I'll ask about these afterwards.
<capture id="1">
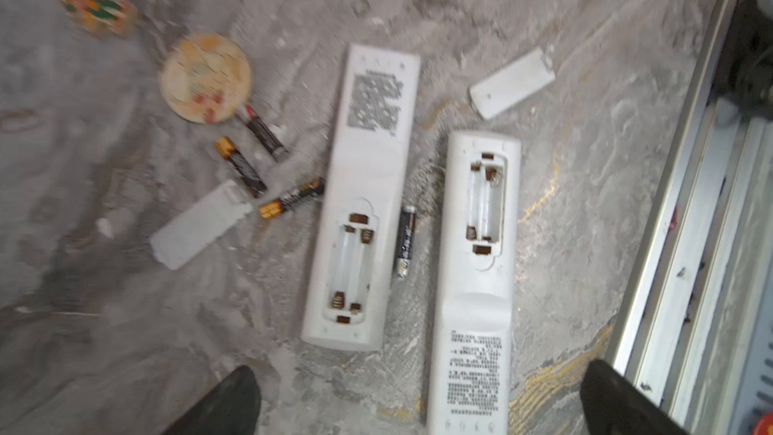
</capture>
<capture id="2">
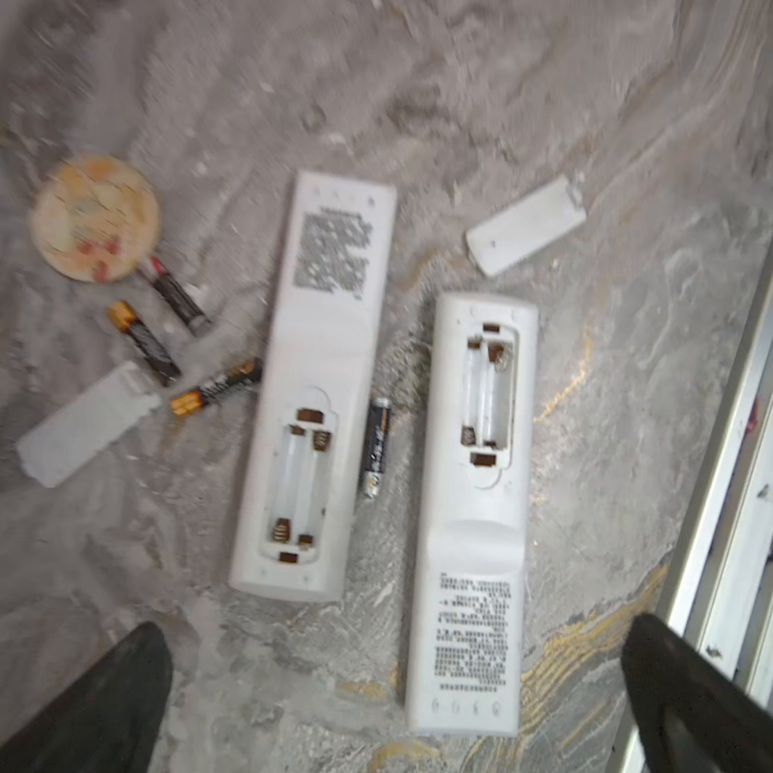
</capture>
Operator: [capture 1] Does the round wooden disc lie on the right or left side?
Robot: left
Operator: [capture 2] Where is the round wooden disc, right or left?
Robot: left
